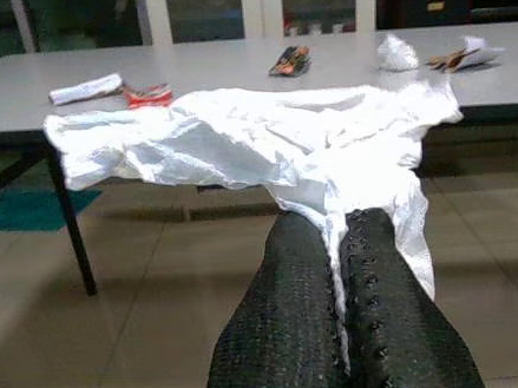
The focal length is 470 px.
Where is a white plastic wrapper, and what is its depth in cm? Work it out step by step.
Pixel: (397, 56)
Endpoints: (378, 52), (415, 52)
Apparent span = 415 − 378 = 37 px
Real span ≈ 6.0 cm
Depth = focal length × real span ÷ apparent span = 470 × 6.0 ÷ 37 = 76.2 cm
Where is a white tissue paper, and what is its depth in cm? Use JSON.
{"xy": [332, 152], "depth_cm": 11.5}
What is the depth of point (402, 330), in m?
0.061
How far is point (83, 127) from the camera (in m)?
0.116
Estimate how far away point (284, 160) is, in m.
0.107
